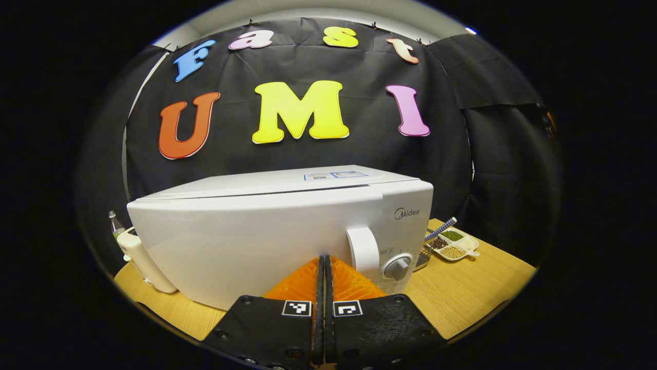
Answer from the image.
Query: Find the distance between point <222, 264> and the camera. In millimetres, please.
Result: around 123 millimetres
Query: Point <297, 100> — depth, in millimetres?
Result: around 516 millimetres
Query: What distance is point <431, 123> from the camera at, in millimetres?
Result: around 593 millimetres
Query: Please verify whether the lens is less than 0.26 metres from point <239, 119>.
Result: no
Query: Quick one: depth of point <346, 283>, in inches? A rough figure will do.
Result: around 4 inches
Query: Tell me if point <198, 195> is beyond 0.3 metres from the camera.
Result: no
